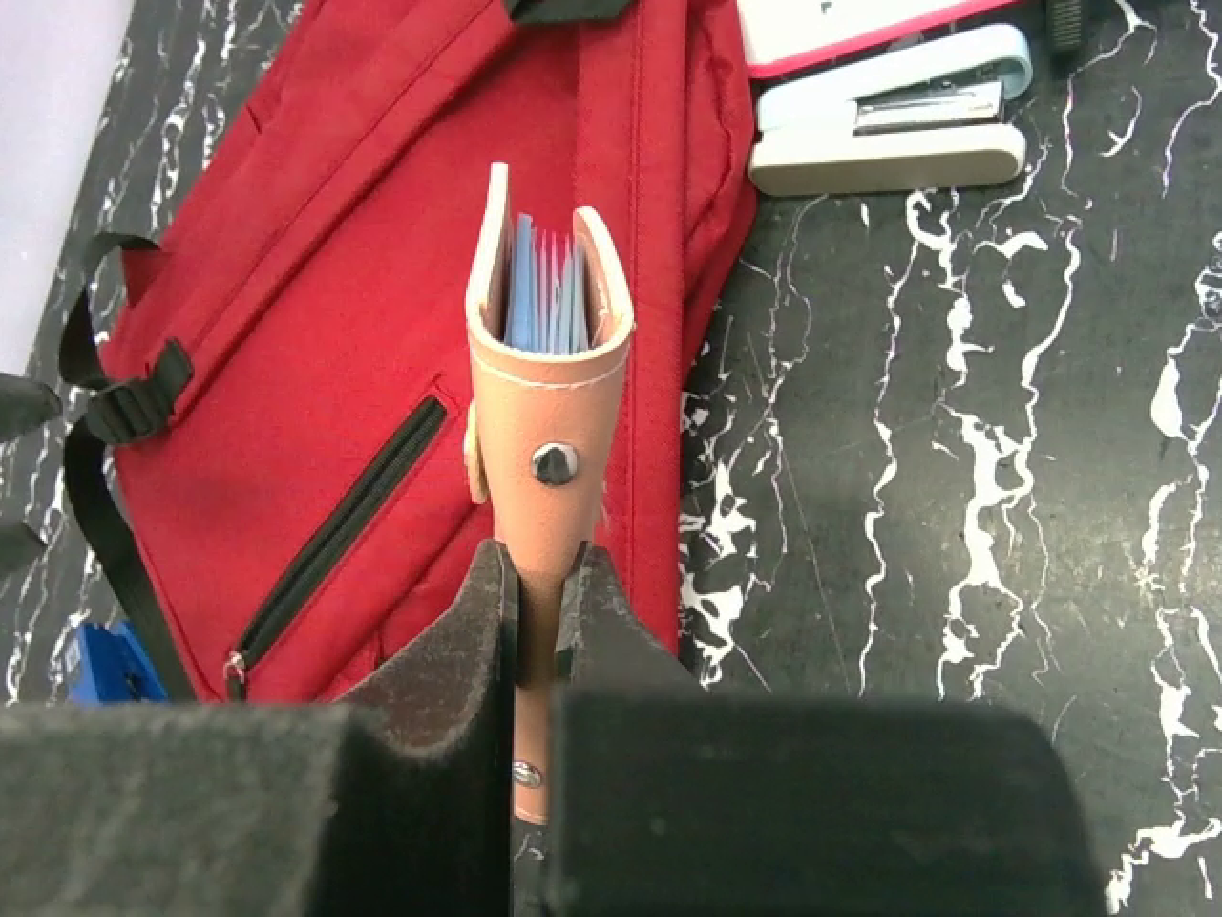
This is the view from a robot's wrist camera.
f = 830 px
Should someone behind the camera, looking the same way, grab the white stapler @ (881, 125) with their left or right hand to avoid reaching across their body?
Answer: right
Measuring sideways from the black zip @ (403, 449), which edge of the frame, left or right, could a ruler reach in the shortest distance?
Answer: left
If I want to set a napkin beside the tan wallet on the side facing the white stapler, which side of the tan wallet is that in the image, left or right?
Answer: right
